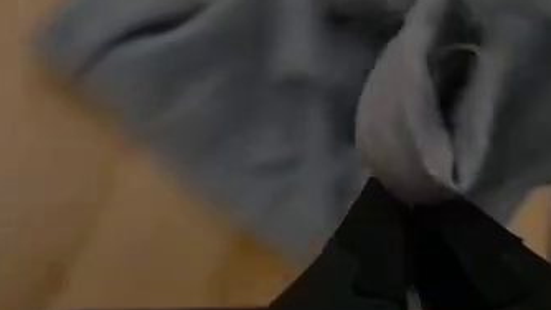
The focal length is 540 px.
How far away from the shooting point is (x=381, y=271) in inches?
2.60

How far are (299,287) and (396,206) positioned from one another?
2.9 centimetres

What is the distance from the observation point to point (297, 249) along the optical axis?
215mm

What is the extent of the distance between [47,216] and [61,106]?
3.8 centimetres

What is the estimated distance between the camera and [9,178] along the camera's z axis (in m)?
0.194

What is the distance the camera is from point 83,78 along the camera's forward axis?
19.9 centimetres

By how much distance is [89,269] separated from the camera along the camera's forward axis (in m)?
0.197

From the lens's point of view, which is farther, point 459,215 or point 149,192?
point 149,192

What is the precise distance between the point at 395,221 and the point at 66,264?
14.7cm

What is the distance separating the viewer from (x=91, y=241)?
7.82 inches

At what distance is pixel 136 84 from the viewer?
0.201 meters

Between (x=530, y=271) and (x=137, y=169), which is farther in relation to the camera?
(x=137, y=169)

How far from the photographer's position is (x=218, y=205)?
21.1 centimetres

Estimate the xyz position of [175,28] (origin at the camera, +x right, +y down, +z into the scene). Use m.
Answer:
(-0.036, -0.047, 0.203)

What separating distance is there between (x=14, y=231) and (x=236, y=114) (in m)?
0.083

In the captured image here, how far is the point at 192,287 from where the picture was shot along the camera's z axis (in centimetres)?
20.5

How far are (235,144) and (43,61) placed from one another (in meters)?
0.073

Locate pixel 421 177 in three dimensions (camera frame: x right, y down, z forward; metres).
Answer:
(0.027, 0.004, 0.096)

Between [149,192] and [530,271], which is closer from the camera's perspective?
[530,271]

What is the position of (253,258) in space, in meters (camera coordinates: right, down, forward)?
(-0.007, 0.039, 0.212)

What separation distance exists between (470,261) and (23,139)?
0.559ft
